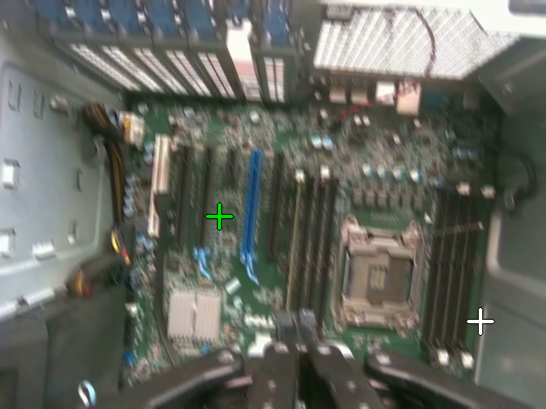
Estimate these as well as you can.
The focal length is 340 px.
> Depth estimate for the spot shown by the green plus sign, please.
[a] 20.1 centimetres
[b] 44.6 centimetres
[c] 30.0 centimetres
c
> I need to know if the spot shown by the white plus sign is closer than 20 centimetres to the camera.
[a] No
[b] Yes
a
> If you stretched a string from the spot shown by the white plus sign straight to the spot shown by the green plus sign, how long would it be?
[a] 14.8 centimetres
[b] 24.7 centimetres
b
